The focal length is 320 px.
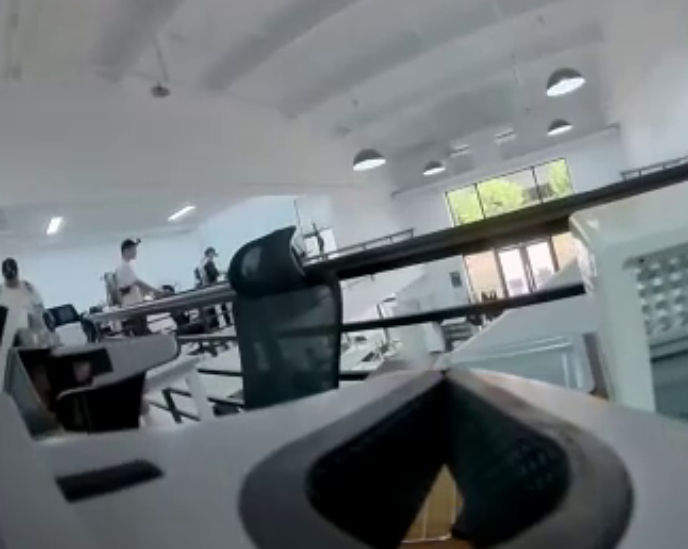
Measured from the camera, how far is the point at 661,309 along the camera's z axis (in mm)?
324

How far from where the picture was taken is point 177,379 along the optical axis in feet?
4.818

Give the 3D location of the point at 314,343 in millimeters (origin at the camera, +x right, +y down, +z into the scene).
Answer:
(-81, 182, 882)

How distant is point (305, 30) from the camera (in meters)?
3.168

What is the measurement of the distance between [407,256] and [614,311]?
683 mm

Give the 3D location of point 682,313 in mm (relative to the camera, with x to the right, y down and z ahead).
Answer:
(476, 87, 306)

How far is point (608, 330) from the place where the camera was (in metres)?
0.190

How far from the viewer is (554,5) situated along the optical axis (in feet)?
8.233

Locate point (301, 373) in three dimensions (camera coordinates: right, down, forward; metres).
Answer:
(-0.121, 0.271, 0.917)

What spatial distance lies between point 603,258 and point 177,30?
4.115 meters

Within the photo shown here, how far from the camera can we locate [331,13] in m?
2.929

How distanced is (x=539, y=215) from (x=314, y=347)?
66.3 cm

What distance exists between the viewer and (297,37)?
326.4 cm

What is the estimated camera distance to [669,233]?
0.490 ft

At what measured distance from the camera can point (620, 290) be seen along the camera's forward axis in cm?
17.4
